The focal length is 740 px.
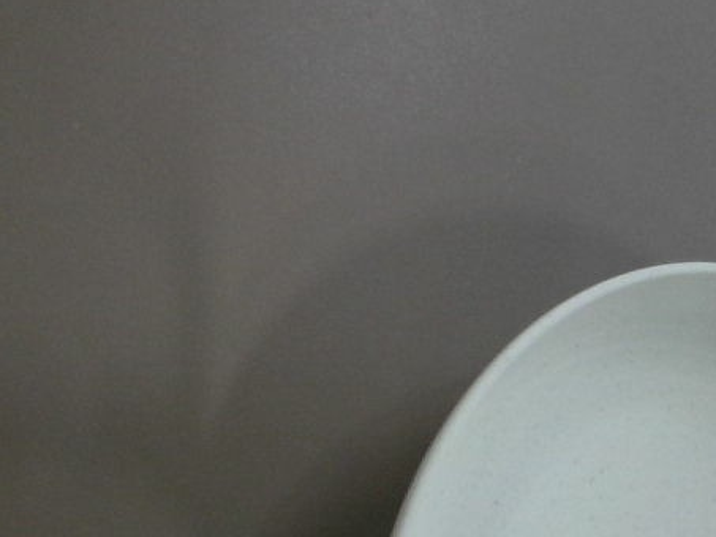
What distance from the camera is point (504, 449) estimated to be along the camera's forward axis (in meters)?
0.19

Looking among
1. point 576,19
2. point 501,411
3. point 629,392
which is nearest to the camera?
point 501,411

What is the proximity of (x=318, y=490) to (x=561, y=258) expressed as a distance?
0.10 meters

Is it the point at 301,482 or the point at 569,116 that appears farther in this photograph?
the point at 569,116

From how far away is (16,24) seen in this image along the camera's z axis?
0.615 feet

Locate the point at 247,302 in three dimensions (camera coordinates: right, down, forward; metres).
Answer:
(-0.030, 0.009, 0.195)

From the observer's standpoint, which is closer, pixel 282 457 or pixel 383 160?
pixel 282 457

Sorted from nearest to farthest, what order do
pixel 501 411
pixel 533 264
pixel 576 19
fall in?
pixel 501 411 → pixel 533 264 → pixel 576 19

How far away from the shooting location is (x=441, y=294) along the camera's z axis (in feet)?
0.71

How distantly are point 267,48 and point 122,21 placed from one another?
4.0 centimetres

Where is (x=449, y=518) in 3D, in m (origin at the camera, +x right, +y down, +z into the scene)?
(0.022, 0.061, 0.178)

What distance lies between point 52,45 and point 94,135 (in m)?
0.03

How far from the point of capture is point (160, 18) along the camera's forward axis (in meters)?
0.20

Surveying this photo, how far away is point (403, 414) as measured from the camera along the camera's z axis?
0.672ft

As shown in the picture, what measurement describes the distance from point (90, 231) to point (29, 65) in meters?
0.04

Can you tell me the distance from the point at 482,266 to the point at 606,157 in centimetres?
5.9

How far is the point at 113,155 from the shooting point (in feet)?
0.62

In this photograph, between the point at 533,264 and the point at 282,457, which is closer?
the point at 282,457

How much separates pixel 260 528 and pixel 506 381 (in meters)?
0.07

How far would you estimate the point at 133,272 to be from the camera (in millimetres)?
186

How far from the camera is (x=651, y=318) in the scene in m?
0.20

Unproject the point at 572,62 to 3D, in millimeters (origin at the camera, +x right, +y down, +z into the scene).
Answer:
(69, -66, 246)

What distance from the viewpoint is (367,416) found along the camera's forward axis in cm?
20.1
